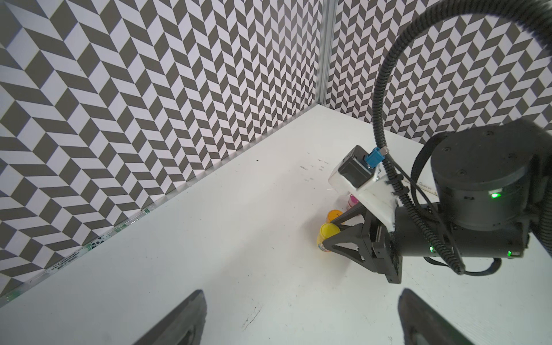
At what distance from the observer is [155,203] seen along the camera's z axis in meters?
0.414

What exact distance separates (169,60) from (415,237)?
1.451 feet

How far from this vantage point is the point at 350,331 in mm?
268

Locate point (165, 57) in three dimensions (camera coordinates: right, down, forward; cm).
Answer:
(-21.2, -20.0, 32.0)

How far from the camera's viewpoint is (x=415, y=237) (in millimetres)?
216

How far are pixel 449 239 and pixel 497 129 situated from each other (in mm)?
100

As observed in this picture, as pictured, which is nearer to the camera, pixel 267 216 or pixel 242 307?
pixel 242 307

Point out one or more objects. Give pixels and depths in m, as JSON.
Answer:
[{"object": "jar", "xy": [326, 234], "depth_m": 0.314}]

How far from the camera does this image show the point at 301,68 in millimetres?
600

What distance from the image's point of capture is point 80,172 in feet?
0.989

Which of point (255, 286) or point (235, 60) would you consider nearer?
point (255, 286)

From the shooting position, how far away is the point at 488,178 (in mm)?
138

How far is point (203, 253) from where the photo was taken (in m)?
0.341

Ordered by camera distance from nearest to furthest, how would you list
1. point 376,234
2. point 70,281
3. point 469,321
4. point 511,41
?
point 376,234, point 469,321, point 70,281, point 511,41

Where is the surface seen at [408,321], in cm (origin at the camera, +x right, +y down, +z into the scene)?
(4.6, 5.1, 7.7)

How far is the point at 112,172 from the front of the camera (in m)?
0.335

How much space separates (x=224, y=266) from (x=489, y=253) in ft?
1.121

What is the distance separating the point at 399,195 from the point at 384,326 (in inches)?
6.50
